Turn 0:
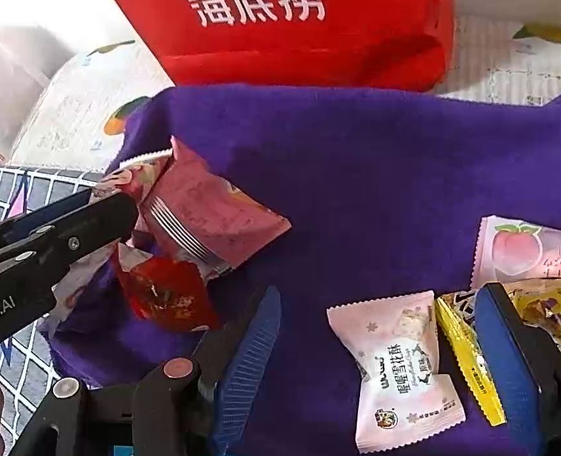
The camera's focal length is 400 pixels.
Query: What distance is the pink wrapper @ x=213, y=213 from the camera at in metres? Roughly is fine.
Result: 0.22
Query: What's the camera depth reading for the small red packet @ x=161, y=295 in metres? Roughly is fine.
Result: 0.21
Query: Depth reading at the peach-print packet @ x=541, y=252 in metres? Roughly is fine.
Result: 0.17
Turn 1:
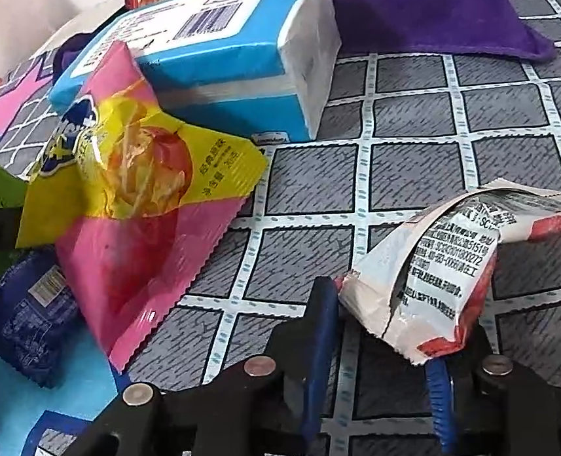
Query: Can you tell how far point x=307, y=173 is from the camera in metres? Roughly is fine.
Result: 0.17
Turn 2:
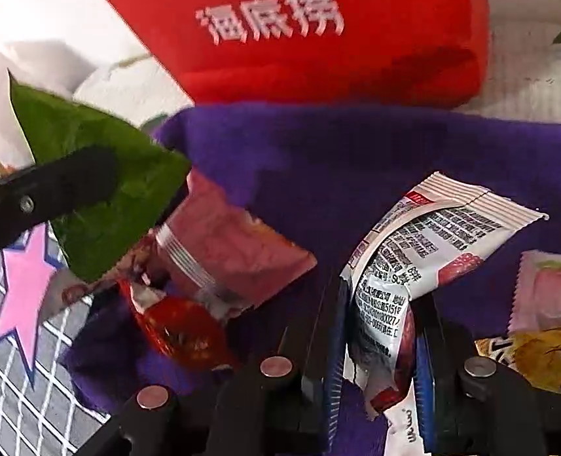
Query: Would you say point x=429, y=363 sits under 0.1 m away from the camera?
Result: Yep
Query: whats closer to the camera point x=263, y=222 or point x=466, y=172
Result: point x=466, y=172
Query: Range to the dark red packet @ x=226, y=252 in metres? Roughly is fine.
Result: 0.21
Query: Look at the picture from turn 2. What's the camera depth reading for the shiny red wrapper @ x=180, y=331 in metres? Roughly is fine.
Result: 0.19
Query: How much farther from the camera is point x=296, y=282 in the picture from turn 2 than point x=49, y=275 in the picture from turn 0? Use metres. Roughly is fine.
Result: 0.08
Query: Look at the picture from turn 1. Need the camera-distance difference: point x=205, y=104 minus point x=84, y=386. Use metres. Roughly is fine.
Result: 0.04
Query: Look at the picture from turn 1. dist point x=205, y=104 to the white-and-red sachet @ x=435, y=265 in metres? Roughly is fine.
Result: 0.13
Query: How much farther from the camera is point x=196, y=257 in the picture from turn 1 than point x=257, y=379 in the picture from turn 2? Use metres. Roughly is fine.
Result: 0.07
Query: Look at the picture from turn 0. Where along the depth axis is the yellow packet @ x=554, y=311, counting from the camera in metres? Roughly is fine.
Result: 0.12
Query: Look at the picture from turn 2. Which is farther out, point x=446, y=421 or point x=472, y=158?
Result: point x=472, y=158
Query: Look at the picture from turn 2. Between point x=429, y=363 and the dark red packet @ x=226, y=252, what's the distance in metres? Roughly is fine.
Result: 0.14
